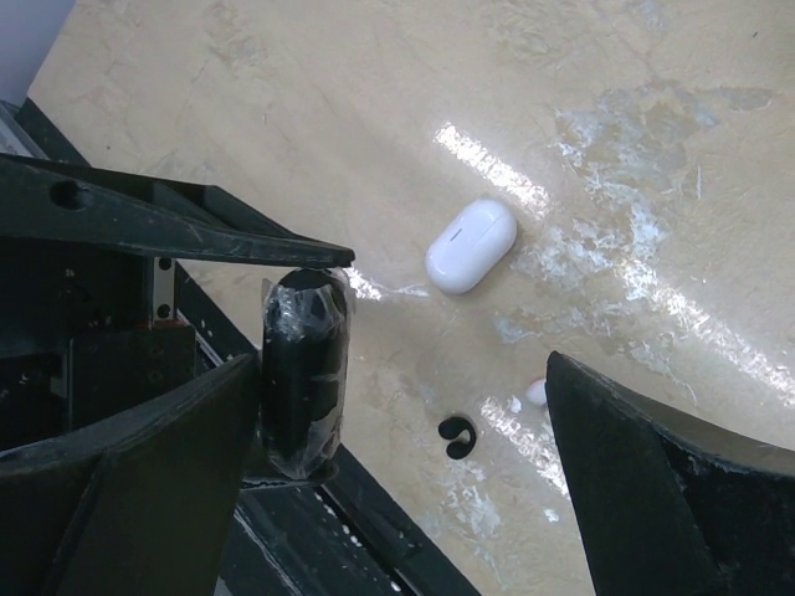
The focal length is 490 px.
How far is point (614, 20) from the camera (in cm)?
30.1
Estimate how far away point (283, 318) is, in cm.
13.6
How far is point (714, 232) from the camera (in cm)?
27.5
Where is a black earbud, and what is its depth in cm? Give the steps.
Position in the image: (454, 427)
Opposite edges: (451, 416), (467, 455)
Span in the image = sqrt((467 - 451)^2 + (455 - 416)^2) = 42 px
Real span ≈ 2.7 cm
Depth = focal length * real span / span in the image = 490 * 2.7 / 42 = 31.5 cm
